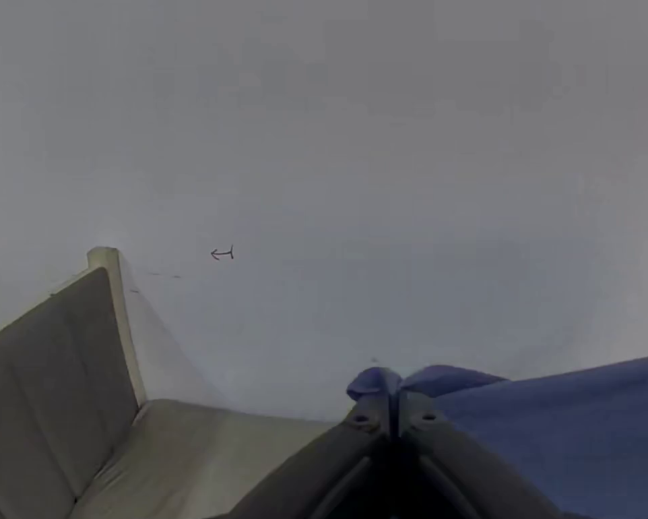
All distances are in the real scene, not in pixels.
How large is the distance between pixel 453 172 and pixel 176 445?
801mm

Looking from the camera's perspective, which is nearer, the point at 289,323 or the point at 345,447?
the point at 345,447

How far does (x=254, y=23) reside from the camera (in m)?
0.605

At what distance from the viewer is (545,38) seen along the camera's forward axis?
539 mm

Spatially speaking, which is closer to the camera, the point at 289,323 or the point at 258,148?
the point at 258,148

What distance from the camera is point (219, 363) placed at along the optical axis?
0.843 meters

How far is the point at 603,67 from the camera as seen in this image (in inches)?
21.02

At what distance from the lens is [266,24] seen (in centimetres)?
60.4

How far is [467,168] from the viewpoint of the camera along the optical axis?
25.25 inches

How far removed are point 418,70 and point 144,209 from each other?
1.966 ft

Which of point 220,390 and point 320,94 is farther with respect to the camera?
point 220,390

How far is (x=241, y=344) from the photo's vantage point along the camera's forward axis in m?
0.818

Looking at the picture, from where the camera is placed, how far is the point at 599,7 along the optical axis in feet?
1.621

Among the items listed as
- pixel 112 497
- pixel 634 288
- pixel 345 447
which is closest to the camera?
pixel 345 447

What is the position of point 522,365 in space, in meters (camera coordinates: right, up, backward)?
(0.434, -0.245, -0.756)

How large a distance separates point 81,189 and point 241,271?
16.60 inches

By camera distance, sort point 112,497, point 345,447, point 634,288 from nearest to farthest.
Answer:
point 345,447 → point 112,497 → point 634,288

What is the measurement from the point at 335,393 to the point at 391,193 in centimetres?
45.9

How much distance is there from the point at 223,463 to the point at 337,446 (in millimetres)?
766

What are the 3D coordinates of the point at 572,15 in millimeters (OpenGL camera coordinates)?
(449, 461, -512)

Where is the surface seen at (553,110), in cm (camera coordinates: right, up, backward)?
(41.6, 27.7, -58.2)

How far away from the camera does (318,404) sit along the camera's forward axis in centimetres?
84.5

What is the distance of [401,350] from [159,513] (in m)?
0.585
